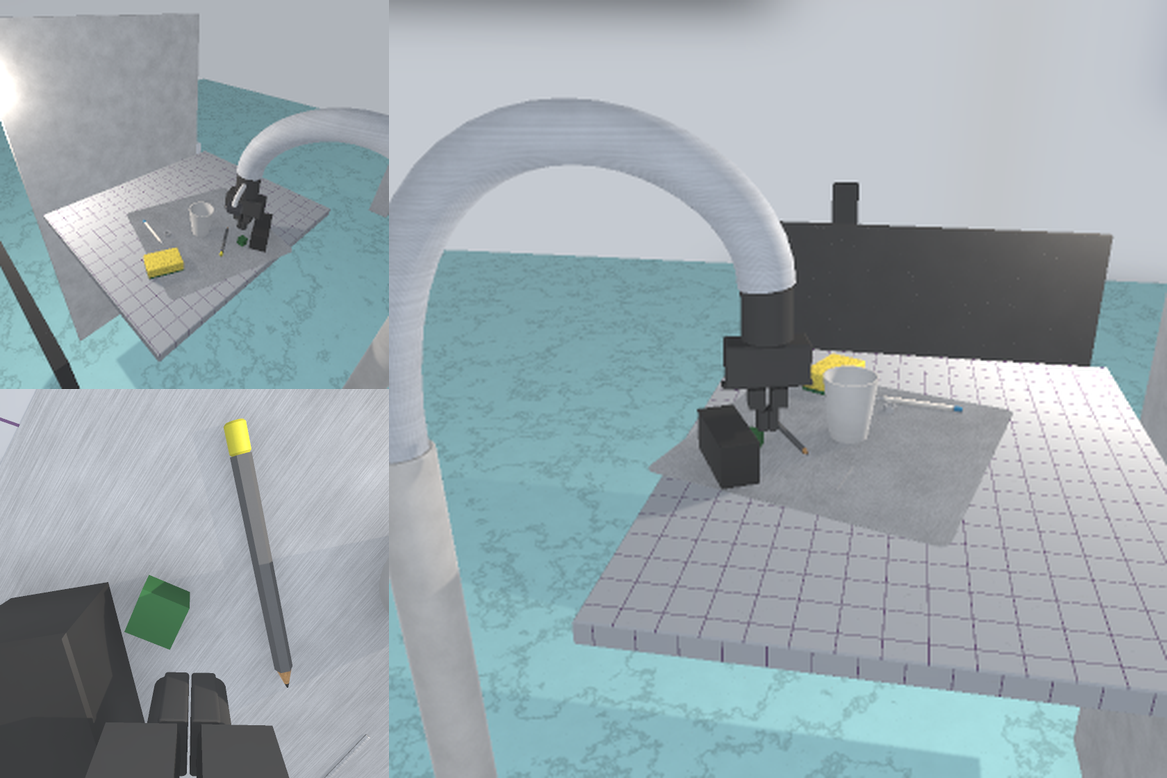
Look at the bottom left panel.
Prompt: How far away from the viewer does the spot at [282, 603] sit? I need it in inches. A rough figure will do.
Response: 7 in.

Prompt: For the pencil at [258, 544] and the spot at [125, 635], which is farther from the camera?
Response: The spot at [125, 635].

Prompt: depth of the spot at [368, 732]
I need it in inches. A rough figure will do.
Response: 8 in.

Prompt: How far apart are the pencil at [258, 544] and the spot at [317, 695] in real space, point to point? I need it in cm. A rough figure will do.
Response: 10 cm.

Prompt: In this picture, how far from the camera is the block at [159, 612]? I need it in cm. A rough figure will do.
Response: 15 cm.

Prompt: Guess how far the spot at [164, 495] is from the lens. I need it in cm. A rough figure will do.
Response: 16 cm.

